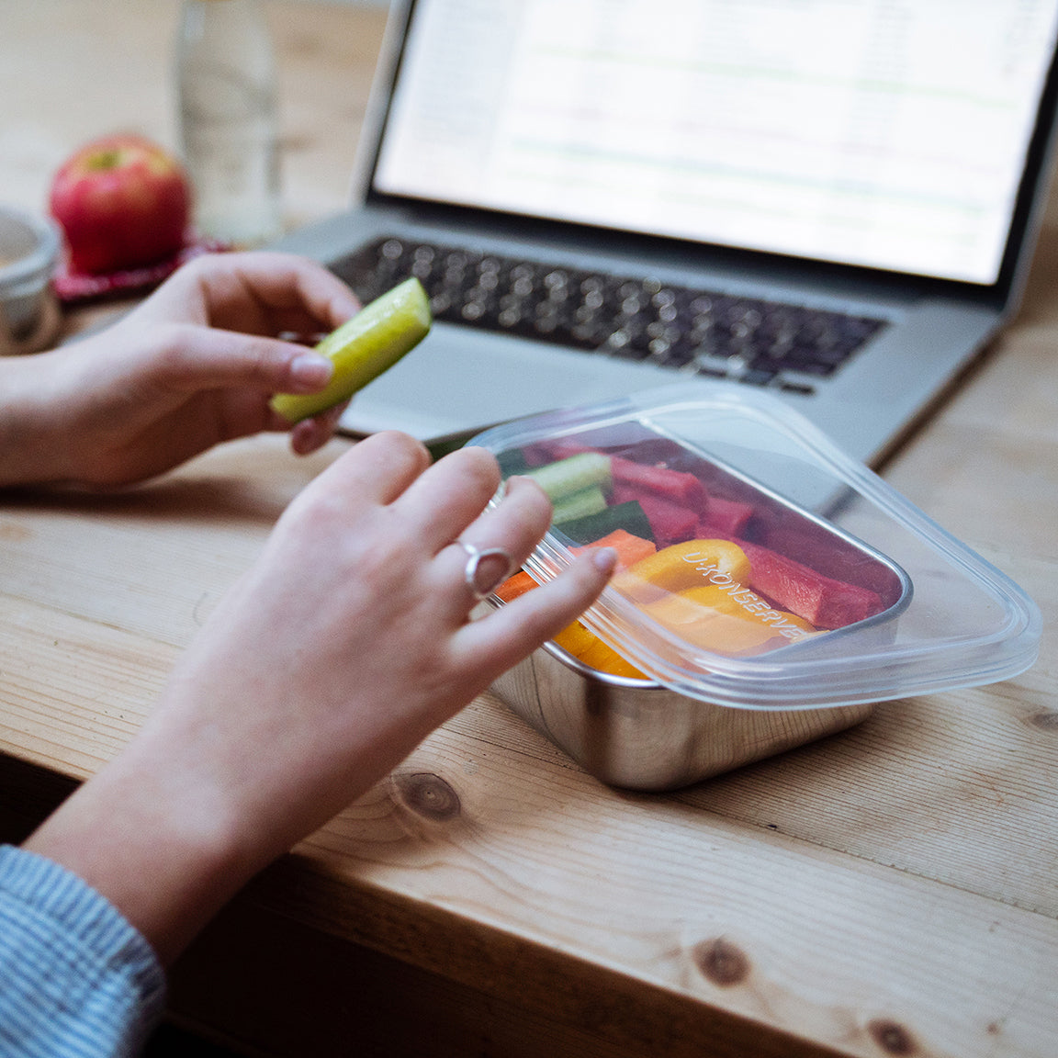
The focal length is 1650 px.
how far between the laptop keyboard at 619,314 and the clear silicone lid at 759,558
Measure in cm. A rough figure will do.
The Euclidean distance from the laptop keyboard at 619,314 to the clear silicone lid at 759,558 measures 27 cm.

How wide does the hand have to open to take the red apple at 120,204? Measure in cm. A rough figure will do.
The red apple at 120,204 has a width of 7 cm.

Between the laptop keyboard at 619,314 and the clear silicone lid at 759,558, which is at greater depth?
Seen from the camera, of the laptop keyboard at 619,314 and the clear silicone lid at 759,558 the further one is the laptop keyboard.

The red apple at 120,204 or the orange bell pepper slice at 684,569, which one's closer?
Of the orange bell pepper slice at 684,569 and the red apple at 120,204, the one in front from the camera's view is the orange bell pepper slice.

